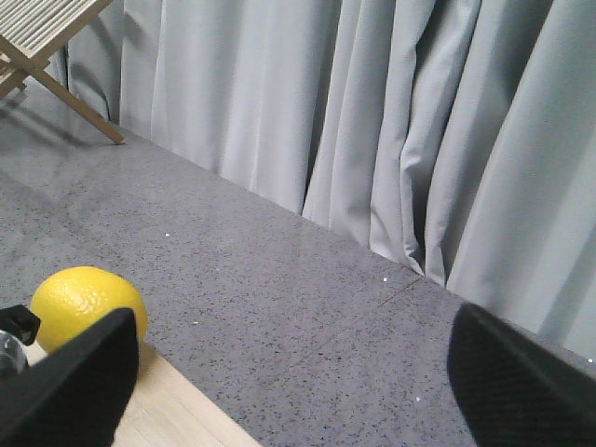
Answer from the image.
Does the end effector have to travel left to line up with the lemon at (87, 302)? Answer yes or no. yes
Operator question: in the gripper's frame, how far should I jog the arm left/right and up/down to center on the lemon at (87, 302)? left 13.6 centimetres / down 8.6 centimetres
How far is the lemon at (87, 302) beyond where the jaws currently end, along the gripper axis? 16.0 centimetres
